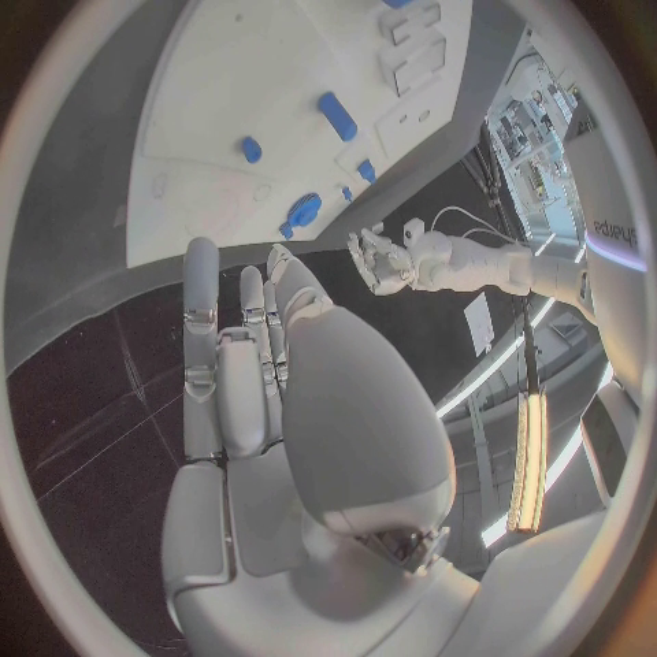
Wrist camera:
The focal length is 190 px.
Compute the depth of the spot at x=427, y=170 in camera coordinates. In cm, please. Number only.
44.4
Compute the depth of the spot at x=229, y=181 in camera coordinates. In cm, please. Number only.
14.8
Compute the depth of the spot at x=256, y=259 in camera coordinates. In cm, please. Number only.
35.1
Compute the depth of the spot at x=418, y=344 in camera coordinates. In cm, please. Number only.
104.5
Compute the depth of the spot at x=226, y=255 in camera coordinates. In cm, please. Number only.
26.4
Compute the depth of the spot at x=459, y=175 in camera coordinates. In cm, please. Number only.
53.2
